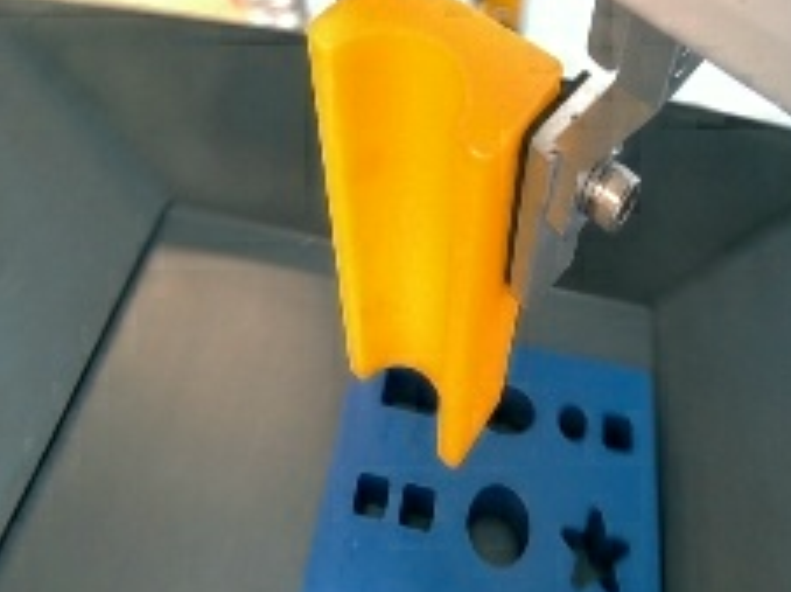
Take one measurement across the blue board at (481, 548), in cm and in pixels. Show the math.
Actual size ≈ 23.0 cm
Opposite edges: (313, 548), (656, 548)
Size in the image = 656 - 313 = 343 px
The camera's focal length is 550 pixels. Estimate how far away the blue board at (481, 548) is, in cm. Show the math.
Depth = focal length · actual size / size in the image = 550 · 23.0 / 343 = 36.9 cm
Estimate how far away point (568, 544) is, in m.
0.375
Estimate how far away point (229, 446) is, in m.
0.446
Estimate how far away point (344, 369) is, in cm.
47.9
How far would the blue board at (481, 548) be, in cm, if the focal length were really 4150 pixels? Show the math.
Depth = focal length · actual size / size in the image = 4150 · 23.0 / 343 = 278.3 cm
